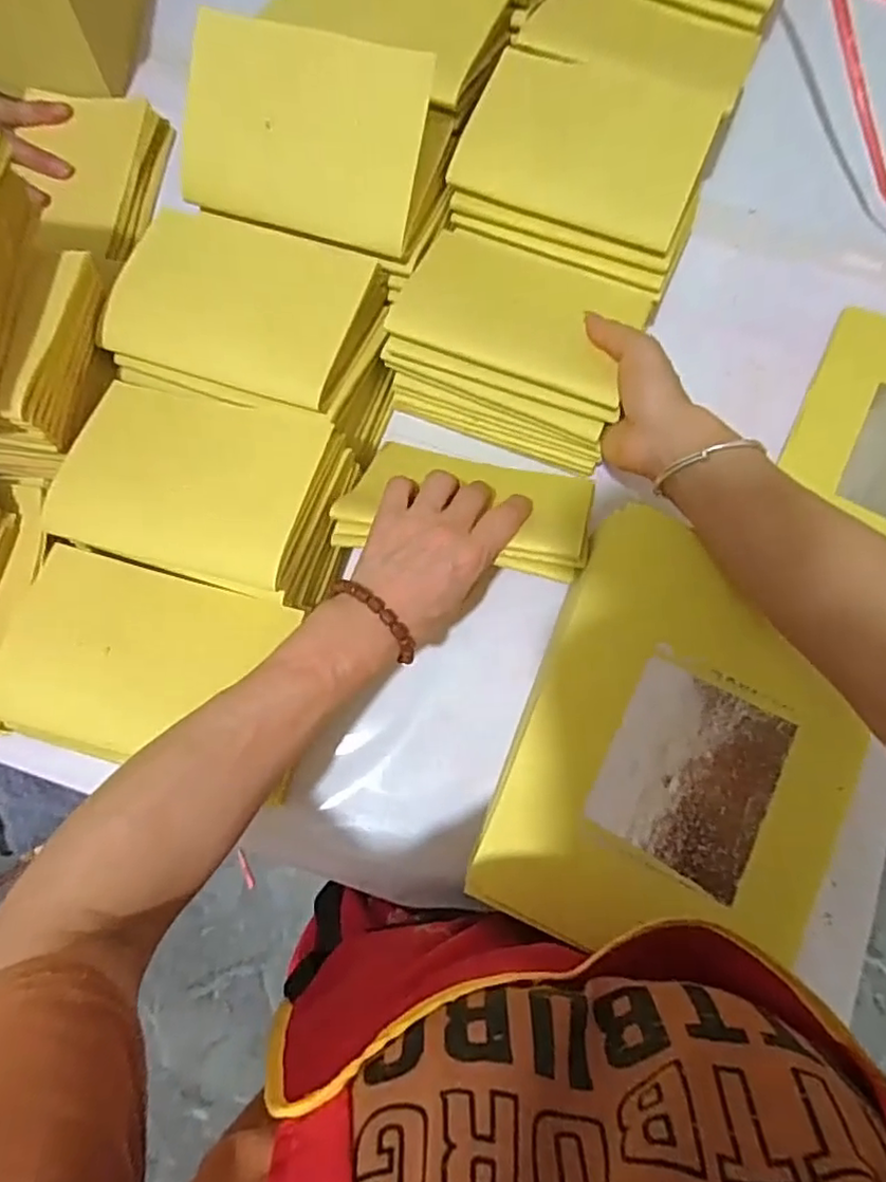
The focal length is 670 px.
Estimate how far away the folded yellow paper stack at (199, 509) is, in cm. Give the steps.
Edge pixels: (49, 487), (338, 561)
Real size ≈ 20.2 cm
Size in pixels = √((338 − 49)² + (561 − 487)²) = 298 px
Distance = focal length × real size ÷ size in pixels = 670 × 20.2 ÷ 298 = 45.4 cm
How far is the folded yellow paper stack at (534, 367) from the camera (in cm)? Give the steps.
Edge pixels: (387, 314), (618, 396)
Real size ≈ 17.7 cm
Size in pixels = √((618 − 387)² + (396 − 314)²) = 245 px
Distance = focal length × real size ÷ size in pixels = 670 × 17.7 ÷ 245 = 48.4 cm
